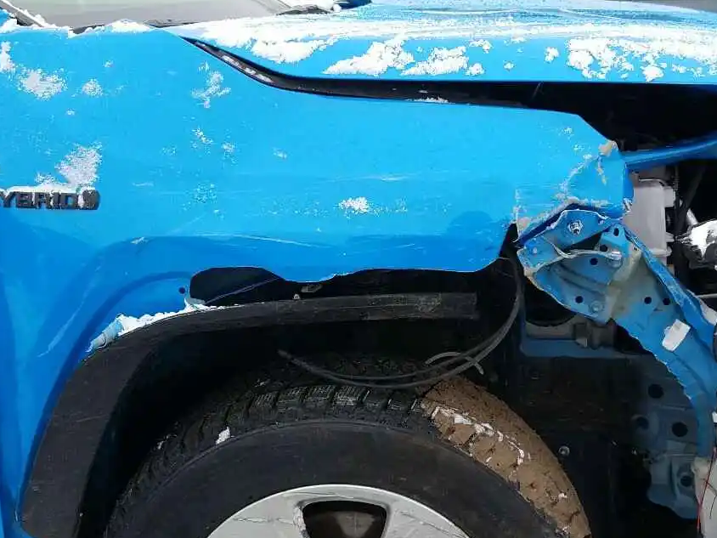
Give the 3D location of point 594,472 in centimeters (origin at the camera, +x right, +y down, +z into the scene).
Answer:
(55, 47, 203)

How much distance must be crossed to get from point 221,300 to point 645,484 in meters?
1.17

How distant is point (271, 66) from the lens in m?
1.65

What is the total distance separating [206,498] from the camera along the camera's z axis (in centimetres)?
164

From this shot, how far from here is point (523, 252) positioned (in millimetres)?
1526

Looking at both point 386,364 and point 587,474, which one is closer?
point 386,364

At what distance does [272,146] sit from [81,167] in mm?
321

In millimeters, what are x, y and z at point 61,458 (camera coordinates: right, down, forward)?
(-527, 340, 1637)

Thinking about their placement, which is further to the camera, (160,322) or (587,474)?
(587,474)

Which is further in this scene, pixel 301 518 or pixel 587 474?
pixel 587 474

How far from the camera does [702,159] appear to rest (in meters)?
1.94

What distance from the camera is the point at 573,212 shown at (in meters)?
1.50

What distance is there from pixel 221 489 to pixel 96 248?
0.47 metres

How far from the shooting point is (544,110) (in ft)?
5.32

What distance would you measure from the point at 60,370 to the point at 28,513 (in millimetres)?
280

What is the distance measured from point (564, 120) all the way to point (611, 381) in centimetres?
63

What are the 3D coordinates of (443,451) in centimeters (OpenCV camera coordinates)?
(15, 32, 156)

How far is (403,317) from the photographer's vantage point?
1577 mm

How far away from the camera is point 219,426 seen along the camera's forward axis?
5.45 feet

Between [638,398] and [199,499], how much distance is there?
3.13ft

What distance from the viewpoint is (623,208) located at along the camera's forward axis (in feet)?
4.98
